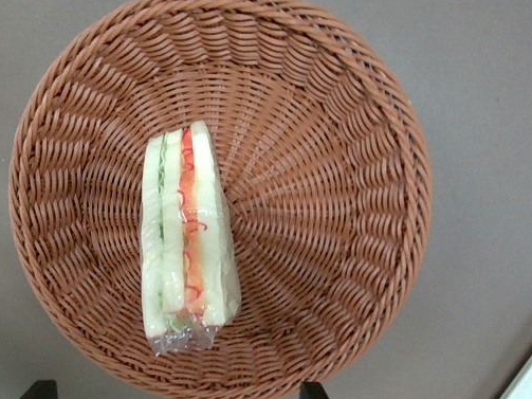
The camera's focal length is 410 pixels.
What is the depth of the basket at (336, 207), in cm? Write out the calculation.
Actual size ≈ 28.8 cm
Edges: (10, 200), (430, 200)
Apparent size = 430 − 10 = 420 px
Distance = focal length × actual size / apparent size = 410 × 28.8 / 420 = 28.1 cm
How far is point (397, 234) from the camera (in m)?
0.28
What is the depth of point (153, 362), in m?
0.34
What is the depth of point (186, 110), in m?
0.30
